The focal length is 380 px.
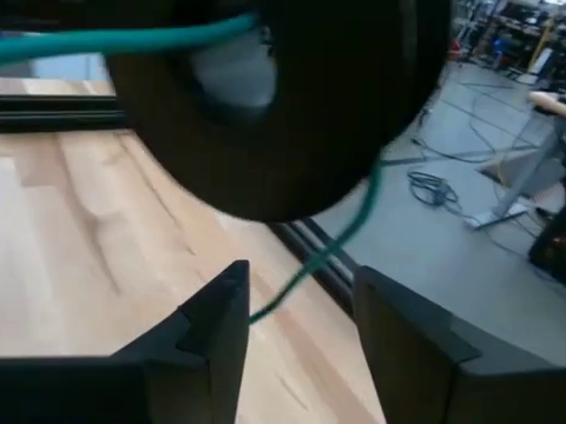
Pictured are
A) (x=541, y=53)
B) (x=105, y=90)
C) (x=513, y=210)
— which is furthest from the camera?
(x=541, y=53)

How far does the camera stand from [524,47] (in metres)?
4.584

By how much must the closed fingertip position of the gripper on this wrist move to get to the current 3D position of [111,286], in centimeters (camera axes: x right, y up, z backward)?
(-15.3, -4.5, -20.8)

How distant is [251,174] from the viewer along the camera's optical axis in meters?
0.077

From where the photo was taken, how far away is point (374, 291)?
0.088 m

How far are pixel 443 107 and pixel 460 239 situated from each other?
2.716 meters

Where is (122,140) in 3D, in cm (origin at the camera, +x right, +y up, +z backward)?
(-22.3, 9.8, -51.7)

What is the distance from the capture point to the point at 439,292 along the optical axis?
168.0cm

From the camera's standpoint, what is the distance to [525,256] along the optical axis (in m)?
2.141

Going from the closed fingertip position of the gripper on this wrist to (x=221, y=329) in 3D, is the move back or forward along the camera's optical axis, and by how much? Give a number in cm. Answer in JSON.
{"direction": "back", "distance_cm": 4.3}

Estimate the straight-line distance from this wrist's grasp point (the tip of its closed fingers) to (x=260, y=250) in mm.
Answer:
301

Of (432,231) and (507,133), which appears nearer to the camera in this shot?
(432,231)

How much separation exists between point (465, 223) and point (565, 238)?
481 mm

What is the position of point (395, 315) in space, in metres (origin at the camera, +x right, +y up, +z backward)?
(0.023, -0.021, -0.078)

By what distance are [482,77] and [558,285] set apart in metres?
3.862

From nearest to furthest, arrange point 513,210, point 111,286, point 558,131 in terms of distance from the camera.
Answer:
point 111,286 → point 558,131 → point 513,210

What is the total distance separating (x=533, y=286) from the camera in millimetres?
1908

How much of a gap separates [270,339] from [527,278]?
208.1 centimetres

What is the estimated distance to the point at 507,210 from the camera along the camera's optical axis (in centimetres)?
244.9

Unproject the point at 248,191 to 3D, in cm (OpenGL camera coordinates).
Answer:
(-0.7, 0.4, -8.0)

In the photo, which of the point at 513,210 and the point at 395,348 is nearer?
the point at 395,348

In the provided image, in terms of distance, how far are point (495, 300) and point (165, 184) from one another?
1741 mm

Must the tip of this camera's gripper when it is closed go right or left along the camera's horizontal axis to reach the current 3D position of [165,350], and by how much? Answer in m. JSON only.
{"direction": "left", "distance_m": 0.025}

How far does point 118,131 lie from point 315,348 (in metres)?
0.409

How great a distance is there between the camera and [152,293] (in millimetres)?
324

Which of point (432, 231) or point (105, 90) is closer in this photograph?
point (105, 90)

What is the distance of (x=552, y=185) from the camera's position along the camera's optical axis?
8.530 feet
